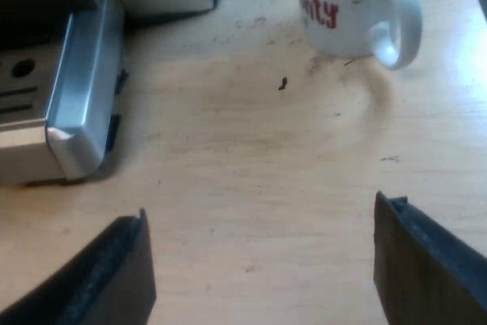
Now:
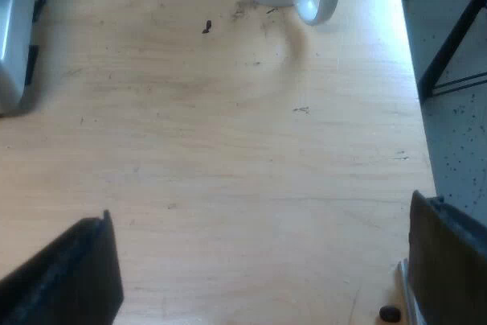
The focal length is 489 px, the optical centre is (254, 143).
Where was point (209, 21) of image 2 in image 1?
[285, 78]
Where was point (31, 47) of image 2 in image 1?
[113, 116]
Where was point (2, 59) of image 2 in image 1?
[82, 124]
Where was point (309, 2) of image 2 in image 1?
[389, 47]
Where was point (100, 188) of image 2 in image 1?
[176, 251]
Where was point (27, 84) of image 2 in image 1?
[108, 151]
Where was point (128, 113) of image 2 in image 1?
[204, 172]
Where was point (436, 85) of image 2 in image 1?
out of view
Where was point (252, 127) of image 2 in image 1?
[336, 180]
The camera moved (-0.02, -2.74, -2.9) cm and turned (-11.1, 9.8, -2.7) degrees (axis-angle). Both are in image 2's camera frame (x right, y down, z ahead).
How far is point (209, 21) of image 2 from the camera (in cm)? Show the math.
Same point in image 1: (285, 78)
Lens distortion: small
Without the rotation = (285, 78) rotated by (11.1, -9.8, 2.7) degrees = (206, -23)
Disparity in y = -23 − 21 = -44 px
Pixels from centre = -23 − 143 = -166 px
Depth = (focal length × move down − pixels from centre × move ahead) ÷ disparity = (489 × (-2.74) − (-166) × (-2.9)) ÷ (-44) = (-1339.86 − 481.4) ÷ (-44) = -1821.26 ÷ (-44) = 41.4 cm
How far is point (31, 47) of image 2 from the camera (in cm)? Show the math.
Same point in image 1: (113, 116)
Lens distortion: small
Without the rotation = (113, 116) rotated by (11.1, -9.8, 2.7) degrees = (14, 4)
Disparity in y = 4 − 47 = -43 px
Pixels from centre = 4 − 143 = -139 px
Depth = (focal length × move down − pixels from centre × move ahead) ÷ disparity = (489 × (-2.74) − (-139) × (-2.9)) ÷ (-43) = (-1339.86 − 403.1) ÷ (-43) = -1742.96 ÷ (-43) = 40.5 cm
